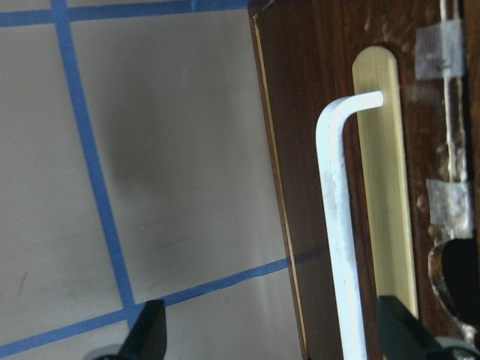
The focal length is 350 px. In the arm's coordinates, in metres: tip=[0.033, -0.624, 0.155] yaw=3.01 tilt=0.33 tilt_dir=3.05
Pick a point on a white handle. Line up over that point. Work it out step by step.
White handle: pixel (332, 119)
Spot straight below the gripper: (199, 230)
Gap right in the image ≈ 0.032 m
Gap up in the image ≈ 0.085 m
Image right, in the arm's axes = (cos(yaw), sin(yaw)) = (cos(3.01), sin(3.01)) = (-0.991, 0.131)
Image up, in the arm's axes = (-sin(yaw), cos(yaw)) = (-0.131, -0.991)
Move = gap right · image right + gap up · image up = 0.032 · (-0.991, 0.131) + 0.085 · (-0.131, -0.991) = (-0.043, -0.080) m
Goal = tip + move = (0.033, -0.624) + (-0.043, -0.080) = (-0.010, -0.704) m
Length of the move = √((-0.043)² + (-0.080)²) = 0.091 m
Lined up before the move (within 0.02 m)? 0.091 ≥ 0.02, so no
